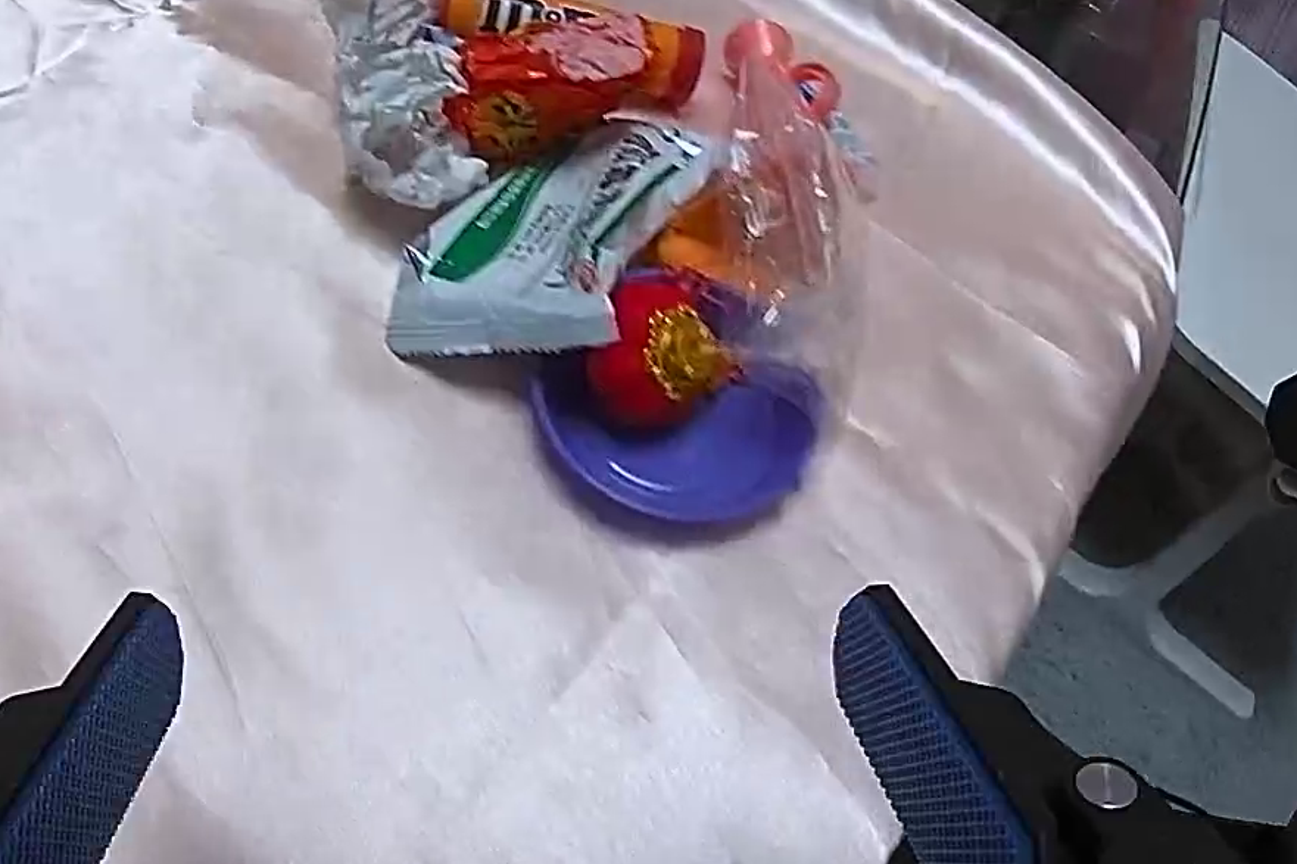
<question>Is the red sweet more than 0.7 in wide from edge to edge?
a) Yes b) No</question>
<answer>a)</answer>
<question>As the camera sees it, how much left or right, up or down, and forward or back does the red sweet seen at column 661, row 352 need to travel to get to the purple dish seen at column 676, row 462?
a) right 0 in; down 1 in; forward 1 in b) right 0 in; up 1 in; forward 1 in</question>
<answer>a)</answer>
